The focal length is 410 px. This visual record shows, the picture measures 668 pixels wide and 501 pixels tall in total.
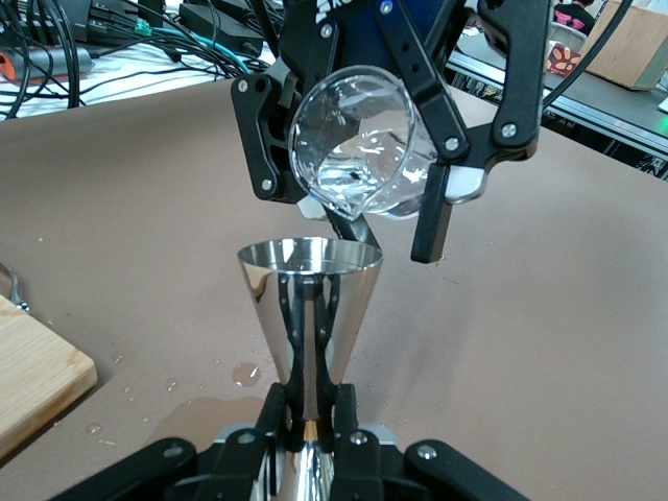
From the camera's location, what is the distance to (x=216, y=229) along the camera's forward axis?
1.178 feet

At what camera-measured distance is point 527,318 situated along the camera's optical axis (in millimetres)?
382

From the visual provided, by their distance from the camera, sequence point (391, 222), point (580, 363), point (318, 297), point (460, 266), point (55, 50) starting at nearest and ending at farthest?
point (318, 297) < point (580, 363) < point (460, 266) < point (391, 222) < point (55, 50)

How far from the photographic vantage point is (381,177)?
17.5 centimetres

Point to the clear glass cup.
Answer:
[360,147]

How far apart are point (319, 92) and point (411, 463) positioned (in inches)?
5.78

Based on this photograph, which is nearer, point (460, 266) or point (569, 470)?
point (569, 470)

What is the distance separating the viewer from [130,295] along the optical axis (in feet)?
0.916

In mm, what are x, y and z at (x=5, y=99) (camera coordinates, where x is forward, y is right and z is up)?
(426, -352, 165)

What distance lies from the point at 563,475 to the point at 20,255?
39.6 cm

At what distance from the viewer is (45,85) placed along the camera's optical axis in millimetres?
455

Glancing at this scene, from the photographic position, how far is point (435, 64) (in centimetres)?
17.3

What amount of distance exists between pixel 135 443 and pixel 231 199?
24.4cm

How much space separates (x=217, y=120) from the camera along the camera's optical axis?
52.8cm

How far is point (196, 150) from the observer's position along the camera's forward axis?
1.491 feet

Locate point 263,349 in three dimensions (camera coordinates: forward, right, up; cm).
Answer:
(27.6, -5.1, -6.4)

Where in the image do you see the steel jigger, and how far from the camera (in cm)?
(309, 302), 11.3 cm

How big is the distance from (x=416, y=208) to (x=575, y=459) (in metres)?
0.228

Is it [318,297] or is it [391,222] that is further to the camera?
[391,222]
